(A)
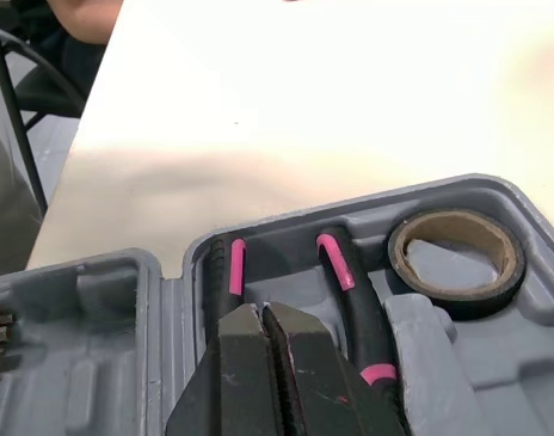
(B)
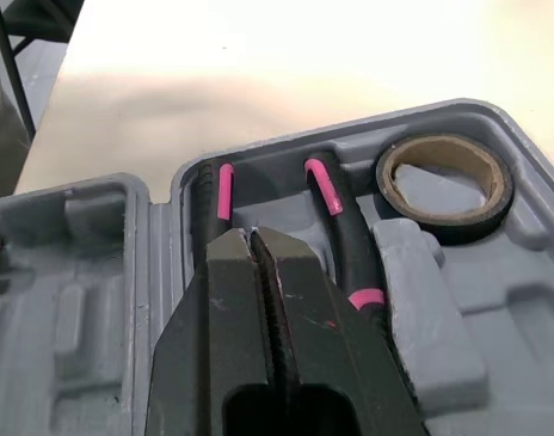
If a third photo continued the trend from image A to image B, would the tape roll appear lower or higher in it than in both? higher
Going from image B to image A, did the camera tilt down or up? up
